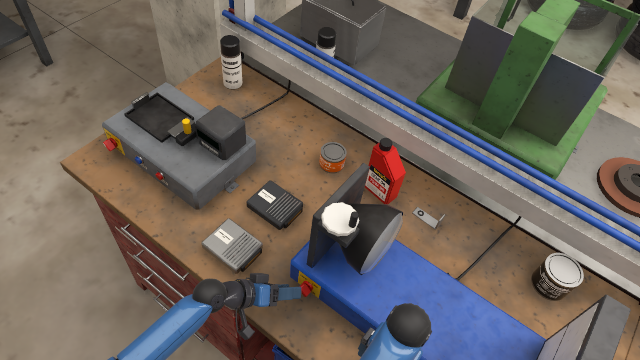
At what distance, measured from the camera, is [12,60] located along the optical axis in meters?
3.025

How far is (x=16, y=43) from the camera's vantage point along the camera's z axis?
3.124m

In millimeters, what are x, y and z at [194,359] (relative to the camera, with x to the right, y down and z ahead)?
(-525, 752, 2028)

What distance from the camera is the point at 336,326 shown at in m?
1.239

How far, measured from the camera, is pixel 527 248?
56.42 inches

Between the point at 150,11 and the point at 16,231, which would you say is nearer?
the point at 16,231

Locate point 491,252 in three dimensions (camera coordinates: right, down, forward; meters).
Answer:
(0.501, 0.212, 1.414)

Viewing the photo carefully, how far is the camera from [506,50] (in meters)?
1.420

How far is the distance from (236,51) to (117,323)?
51.05 inches

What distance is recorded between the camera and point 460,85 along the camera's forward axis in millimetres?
1596

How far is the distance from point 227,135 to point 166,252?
14.47 inches

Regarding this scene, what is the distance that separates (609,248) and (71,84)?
2.920 meters

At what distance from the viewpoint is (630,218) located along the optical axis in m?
1.535

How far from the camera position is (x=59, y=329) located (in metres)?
2.055

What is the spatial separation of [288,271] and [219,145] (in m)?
0.397

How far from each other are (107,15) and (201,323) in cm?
302.5

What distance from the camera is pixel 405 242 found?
1410 millimetres

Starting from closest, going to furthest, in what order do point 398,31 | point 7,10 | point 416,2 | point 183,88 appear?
1. point 183,88
2. point 398,31
3. point 7,10
4. point 416,2

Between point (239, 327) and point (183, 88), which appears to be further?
point (183, 88)

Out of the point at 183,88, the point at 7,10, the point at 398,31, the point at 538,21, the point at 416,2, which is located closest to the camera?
the point at 538,21

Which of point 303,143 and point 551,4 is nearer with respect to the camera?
point 551,4

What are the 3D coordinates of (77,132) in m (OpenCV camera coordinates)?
(-1.361, -0.267, 2.718)

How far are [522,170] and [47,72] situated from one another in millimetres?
2850
